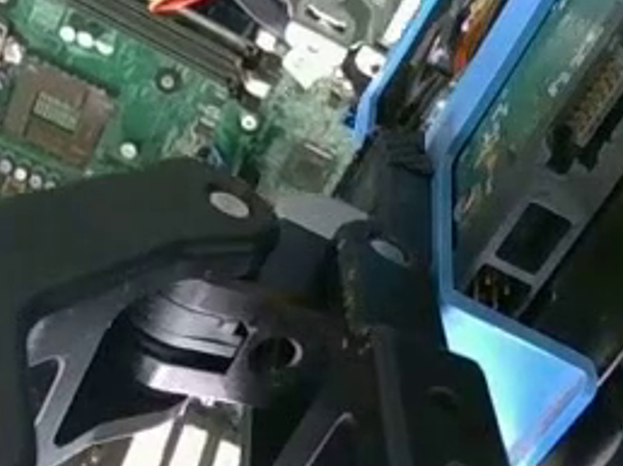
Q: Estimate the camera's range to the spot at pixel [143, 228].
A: around 3.9 in
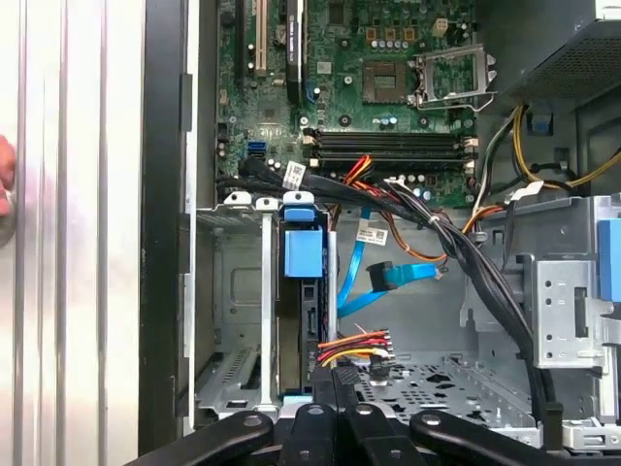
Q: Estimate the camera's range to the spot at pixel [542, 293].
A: around 8.6 in
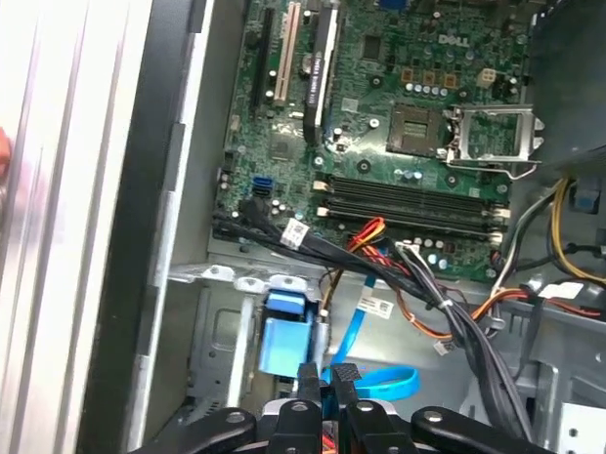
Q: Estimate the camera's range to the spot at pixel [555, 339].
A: around 9.5 in
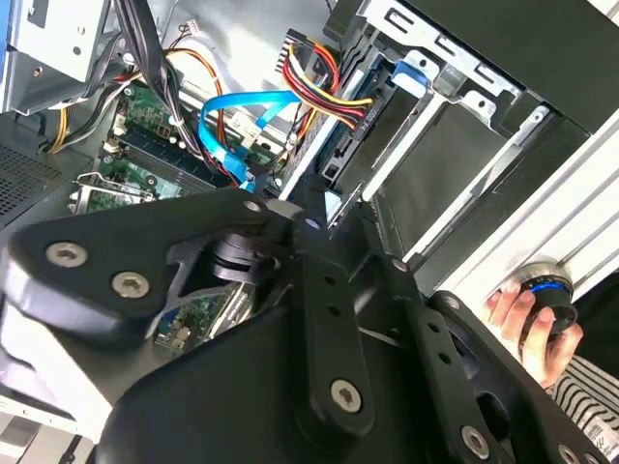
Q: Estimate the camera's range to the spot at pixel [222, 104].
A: around 8.9 in
